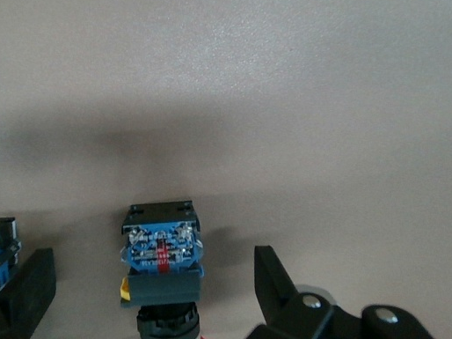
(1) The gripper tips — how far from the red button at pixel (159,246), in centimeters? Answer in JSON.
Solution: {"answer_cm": 1.0}
